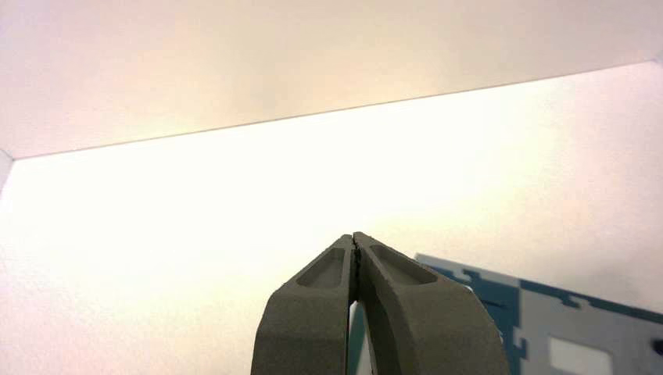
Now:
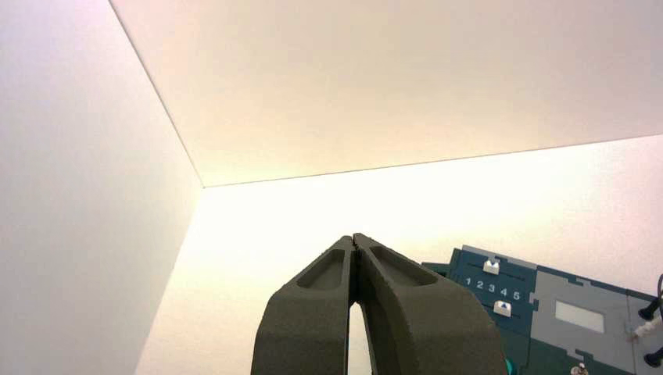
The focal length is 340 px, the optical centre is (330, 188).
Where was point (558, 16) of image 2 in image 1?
out of view
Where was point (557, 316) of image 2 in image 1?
[554, 363]
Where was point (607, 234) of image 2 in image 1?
[576, 206]
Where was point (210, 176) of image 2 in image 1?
[28, 144]
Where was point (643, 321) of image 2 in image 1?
[659, 359]
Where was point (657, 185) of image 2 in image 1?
[623, 137]
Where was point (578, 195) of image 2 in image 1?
[542, 154]
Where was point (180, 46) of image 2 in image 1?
out of view
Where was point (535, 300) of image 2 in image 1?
[522, 340]
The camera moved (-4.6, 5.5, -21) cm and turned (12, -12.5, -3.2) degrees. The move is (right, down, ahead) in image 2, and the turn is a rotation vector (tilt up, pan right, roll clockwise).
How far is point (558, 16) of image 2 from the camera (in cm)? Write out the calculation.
Match in image 1: out of view, so can't triangulate
Depth: about 56.2 cm
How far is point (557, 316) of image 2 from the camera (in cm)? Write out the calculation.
Match in image 1: (554, 363)
Lens distortion: small
With the camera's turn undone = (554, 363) rotated by (-12, 12.5, 3.2) degrees = (720, 542)
Disparity in y = 542 - 316 = 226 px
Pixels from centre = 542 - 188 = 354 px
Depth = (focal length * move down - pixels from centre * move ahead) / disparity = (340 * 5.5 - 354 * (-21)) / 226 = (1870 - (-7434)) / 226 = 9304 / 226 = 41.2 cm
